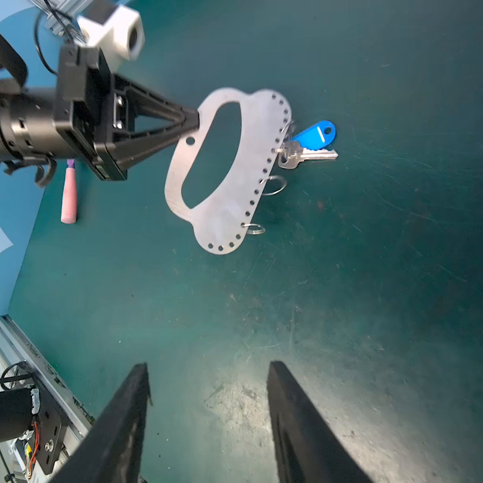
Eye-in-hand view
What lateral offset do the fingertips have to make up to be aligned with the grey D-shaped metal plate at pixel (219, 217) (cm)? Answer: Best guess: 2.0 cm right.
How big is the gap between the gripper tips and the blue tag (cm)? Answer: Something like 21.9 cm.
Along the approach direction, how far must the gripper still advance to reach the grey D-shaped metal plate (cm)? Answer: The grey D-shaped metal plate: 20.5 cm.
